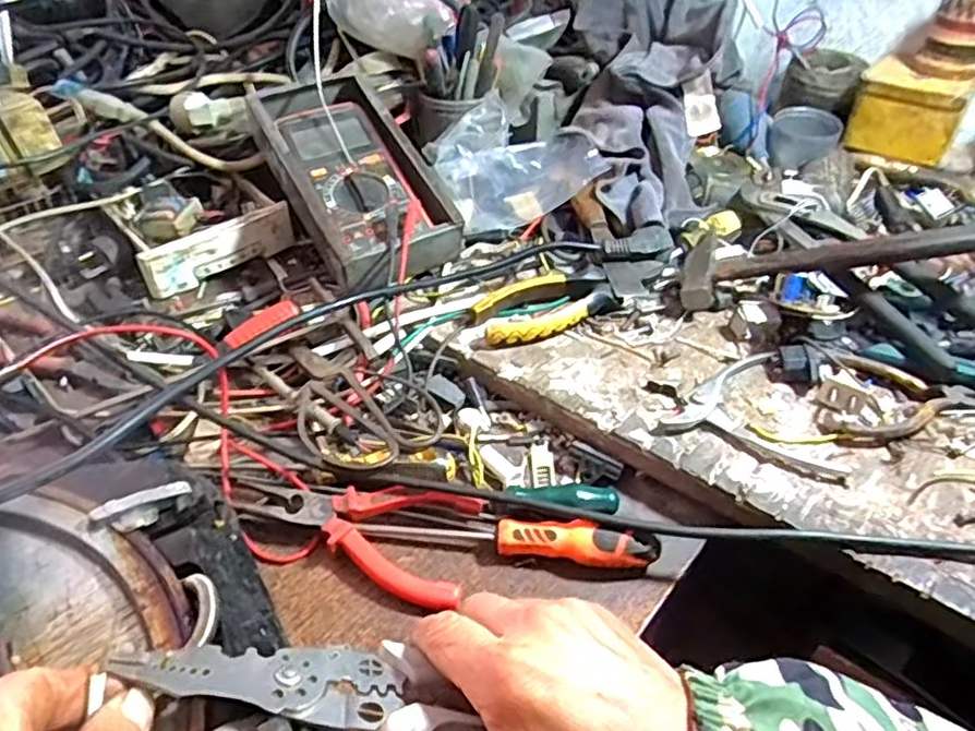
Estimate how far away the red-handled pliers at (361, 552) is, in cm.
40.7
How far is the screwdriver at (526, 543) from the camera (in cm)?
40.9
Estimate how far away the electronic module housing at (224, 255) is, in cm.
60.3
